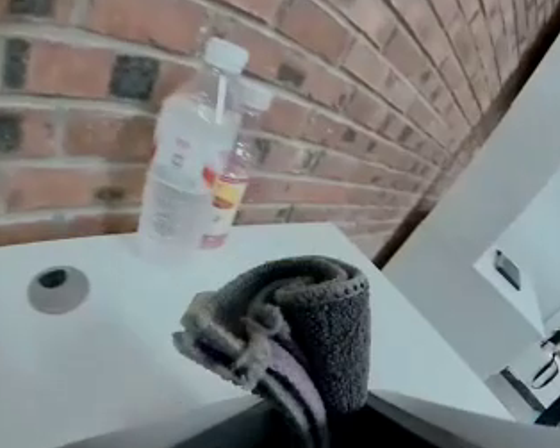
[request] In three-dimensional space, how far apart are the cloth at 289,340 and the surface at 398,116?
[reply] Somewhere around 563 millimeters.
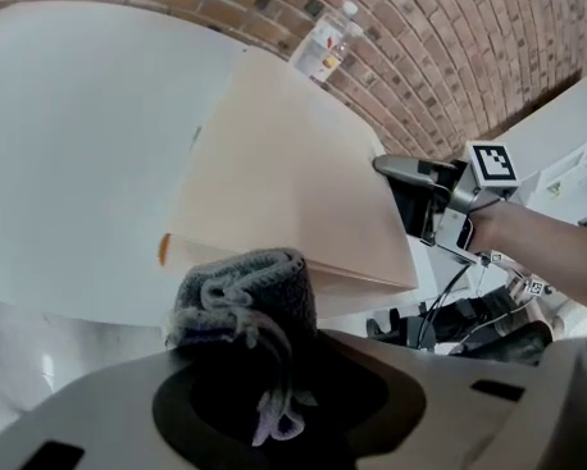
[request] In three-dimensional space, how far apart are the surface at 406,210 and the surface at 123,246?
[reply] Somewhere around 338 millimeters.
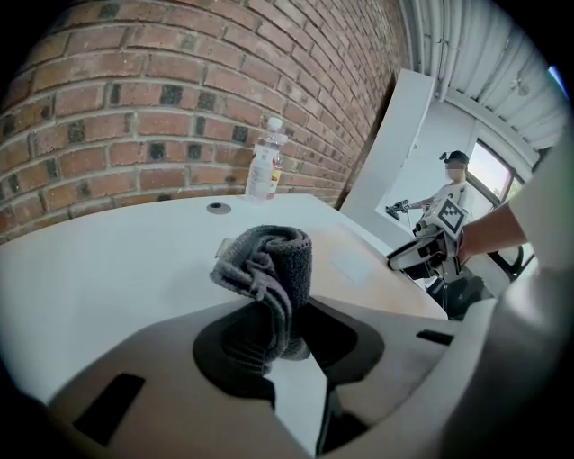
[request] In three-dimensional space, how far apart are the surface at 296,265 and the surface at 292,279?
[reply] Somewhere around 9 millimeters.
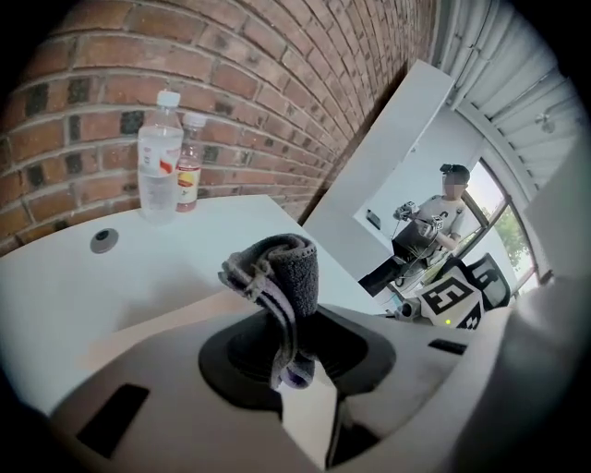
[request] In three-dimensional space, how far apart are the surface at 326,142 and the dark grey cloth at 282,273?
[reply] Somewhere around 723 millimeters.
